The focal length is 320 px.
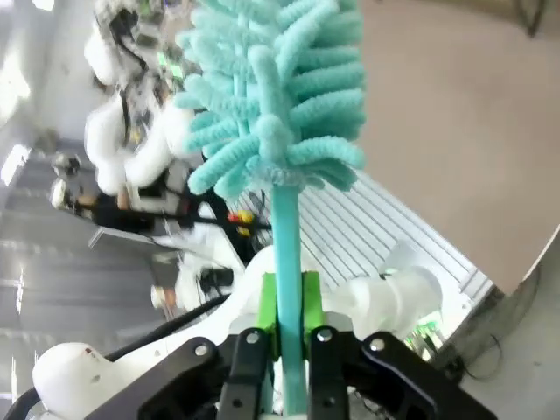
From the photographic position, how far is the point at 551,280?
89.2 centimetres

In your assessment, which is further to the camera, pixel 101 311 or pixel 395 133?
pixel 101 311

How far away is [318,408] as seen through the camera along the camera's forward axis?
73mm

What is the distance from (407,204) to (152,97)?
9.683 ft

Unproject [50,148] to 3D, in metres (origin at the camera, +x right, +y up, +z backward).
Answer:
(-4.360, 1.300, -4.816)

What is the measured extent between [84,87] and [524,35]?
6.646 metres

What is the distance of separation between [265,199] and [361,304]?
739 mm

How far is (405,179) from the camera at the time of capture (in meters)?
0.566

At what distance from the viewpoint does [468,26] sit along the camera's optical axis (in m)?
0.450

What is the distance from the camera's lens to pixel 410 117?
22.11 inches

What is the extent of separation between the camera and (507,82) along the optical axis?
1.310 feet

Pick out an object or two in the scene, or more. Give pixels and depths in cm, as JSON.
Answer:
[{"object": "turquoise duster", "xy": [276, 115], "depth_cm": 9.7}]

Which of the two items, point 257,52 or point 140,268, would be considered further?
point 140,268

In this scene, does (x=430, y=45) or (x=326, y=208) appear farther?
(x=326, y=208)

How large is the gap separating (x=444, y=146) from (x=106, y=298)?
385.5cm

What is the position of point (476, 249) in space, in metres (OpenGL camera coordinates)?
(0.316, -0.053, -0.443)

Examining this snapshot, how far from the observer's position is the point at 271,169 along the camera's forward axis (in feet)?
0.335

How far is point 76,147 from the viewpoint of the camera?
5.307 metres
